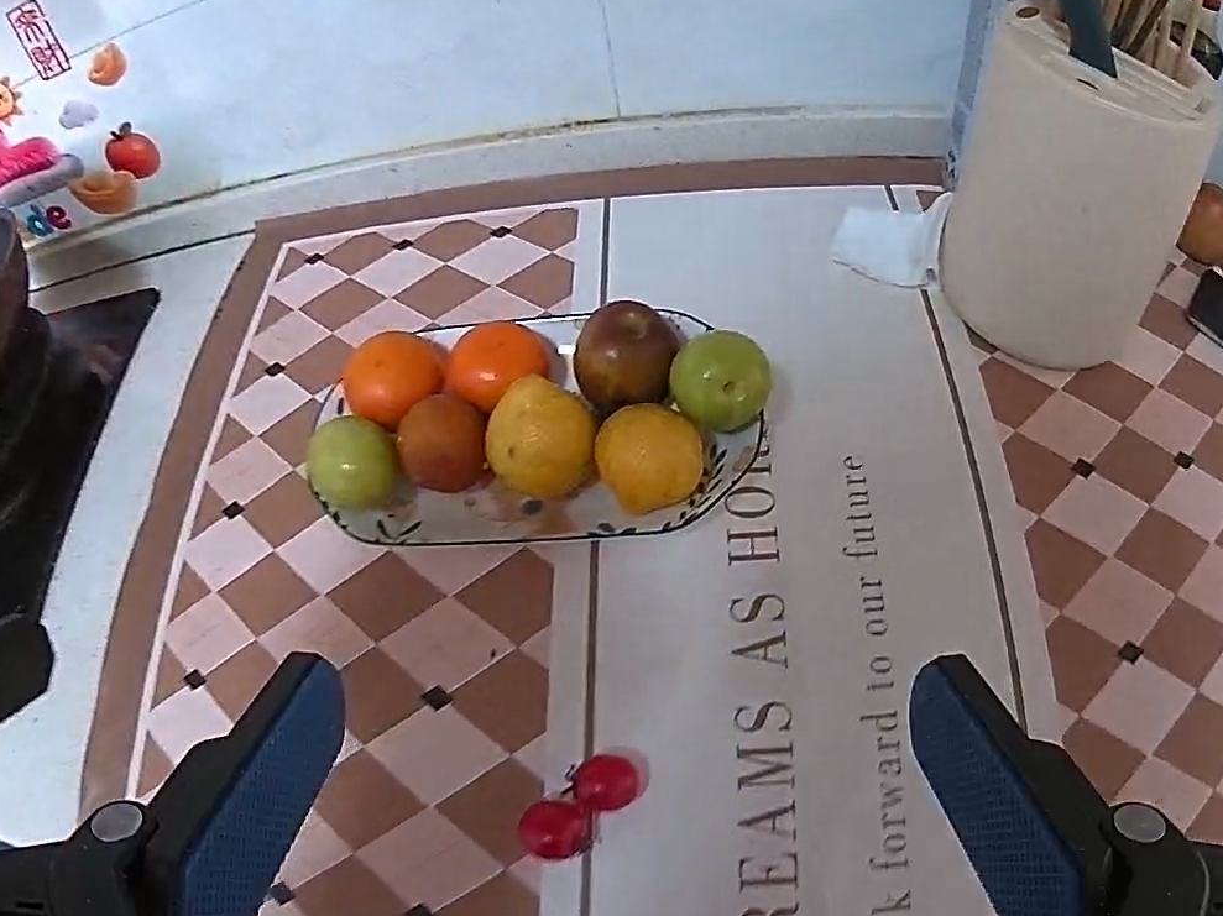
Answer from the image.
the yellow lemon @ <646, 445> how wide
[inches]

2.2

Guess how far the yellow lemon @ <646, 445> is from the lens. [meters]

0.391

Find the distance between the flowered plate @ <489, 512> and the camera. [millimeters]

437

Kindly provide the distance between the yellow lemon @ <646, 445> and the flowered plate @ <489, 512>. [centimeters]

10.7

